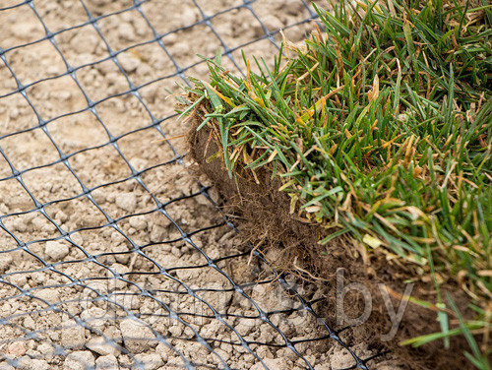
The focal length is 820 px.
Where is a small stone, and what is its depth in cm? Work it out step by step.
Pixel: (136, 336)
Opposite edges: (121, 322), (149, 347)
Span in pixels = sqrt((149 - 121)^2 + (347 - 322)^2) = 38 px
Actual span ≈ 1.8 cm
Depth = focal length * actual span / span in pixels = 820 * 1.8 / 38 = 38.8 cm
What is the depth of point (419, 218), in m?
0.34
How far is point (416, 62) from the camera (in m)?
0.40
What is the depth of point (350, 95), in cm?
38.4
